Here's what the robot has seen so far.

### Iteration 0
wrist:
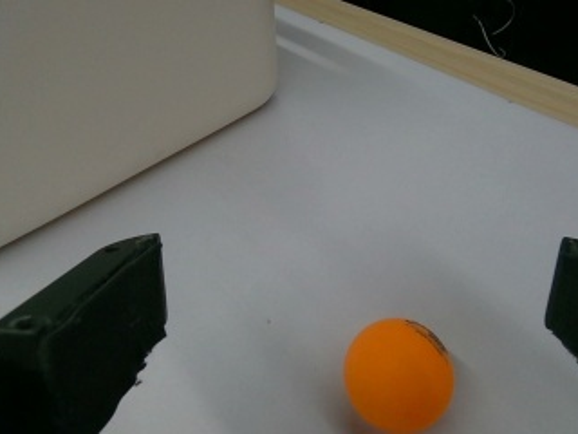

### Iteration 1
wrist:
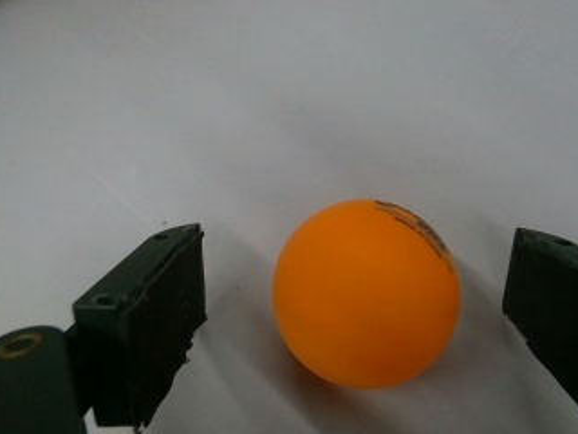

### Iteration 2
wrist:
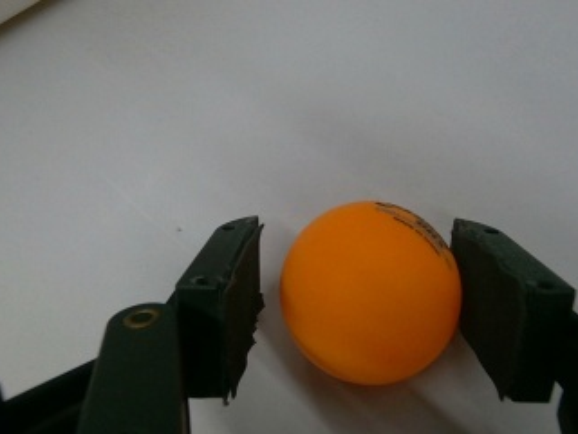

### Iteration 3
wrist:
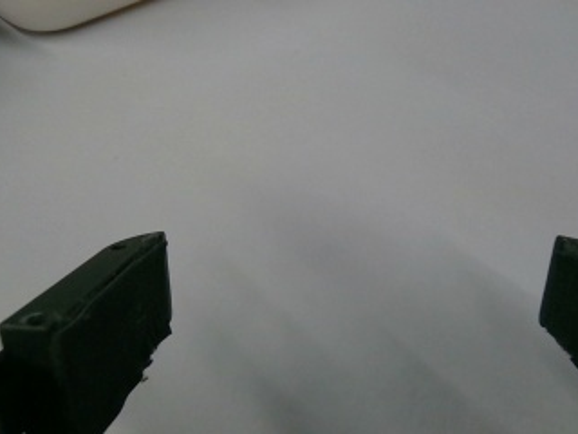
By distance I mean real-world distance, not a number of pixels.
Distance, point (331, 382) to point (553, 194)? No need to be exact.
About 122 millimeters
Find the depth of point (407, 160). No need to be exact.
About 179 millimeters
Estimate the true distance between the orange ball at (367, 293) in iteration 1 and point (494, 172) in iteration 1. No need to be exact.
About 76 millimeters
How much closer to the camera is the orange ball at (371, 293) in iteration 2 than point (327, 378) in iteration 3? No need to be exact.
46 millimeters
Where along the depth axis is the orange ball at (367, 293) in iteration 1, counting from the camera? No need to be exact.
About 72 millimeters
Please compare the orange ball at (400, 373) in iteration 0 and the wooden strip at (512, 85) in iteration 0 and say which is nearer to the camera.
The orange ball
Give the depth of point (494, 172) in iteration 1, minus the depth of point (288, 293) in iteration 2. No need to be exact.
33 millimeters
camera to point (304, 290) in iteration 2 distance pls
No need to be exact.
About 84 millimeters
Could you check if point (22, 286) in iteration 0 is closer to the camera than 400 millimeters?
Yes
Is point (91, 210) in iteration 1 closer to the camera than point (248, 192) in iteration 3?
Yes
